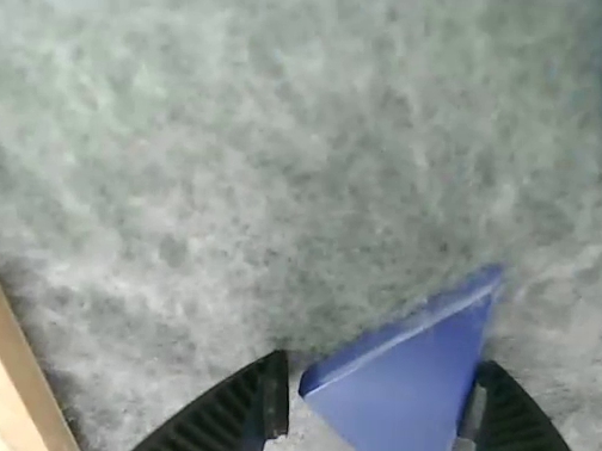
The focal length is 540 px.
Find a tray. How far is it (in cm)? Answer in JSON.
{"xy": [4, 358], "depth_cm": 11.0}
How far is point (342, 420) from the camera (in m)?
0.117
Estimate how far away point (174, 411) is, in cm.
13.0
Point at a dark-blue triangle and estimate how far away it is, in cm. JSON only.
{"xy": [410, 381], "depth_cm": 11.2}
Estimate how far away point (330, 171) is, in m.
0.090
